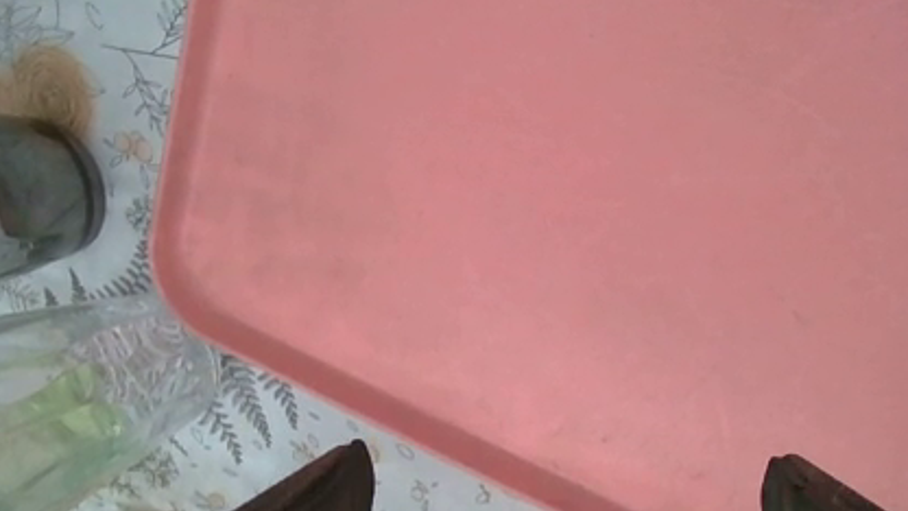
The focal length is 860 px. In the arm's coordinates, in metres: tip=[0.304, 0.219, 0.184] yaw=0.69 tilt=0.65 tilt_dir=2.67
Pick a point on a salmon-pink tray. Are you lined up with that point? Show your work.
Salmon-pink tray: pixel (647, 167)
Spot straight below the gripper: (711, 288)
Gap right in the image ≈ -0.023 m
Gap up in the image ≈ 0.041 m
Image right, in the arm's axes = (cos(yaw), sin(yaw)) = (cos(0.69), sin(0.69)) = (0.771, 0.637)
Image up, in the arm's axes = (-sin(yaw), cos(yaw)) = (-0.637, 0.771)
Move = gap right · image right + gap up · image up = -0.023 · (0.771, 0.637) + 0.041 · (-0.637, 0.771) = (-0.044, 0.017) m
Target = tip + move = (0.304, 0.219) + (-0.044, 0.017) = (0.260, 0.236) m
Length of the move = √((-0.044)² + 0.017²) = 0.047 m
Lined up (within 0.02 m)? 0.047 ≥ 0.02, so no
